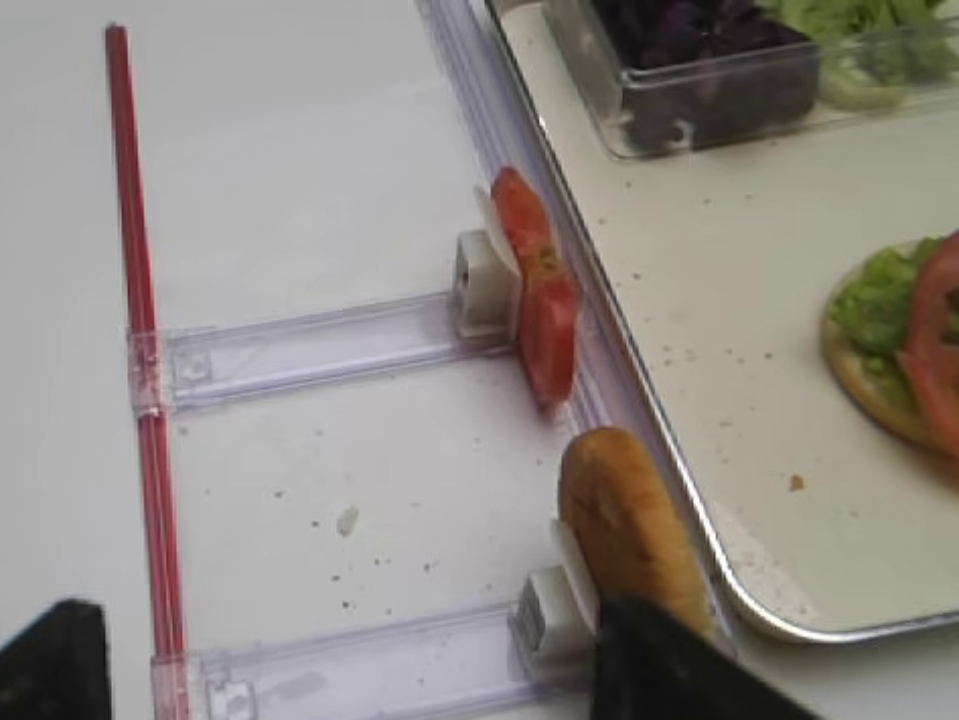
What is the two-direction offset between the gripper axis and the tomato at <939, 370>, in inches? Right by 8.1in, then down by 1.3in.
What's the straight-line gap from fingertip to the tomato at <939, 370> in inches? Approx. 12.1in.
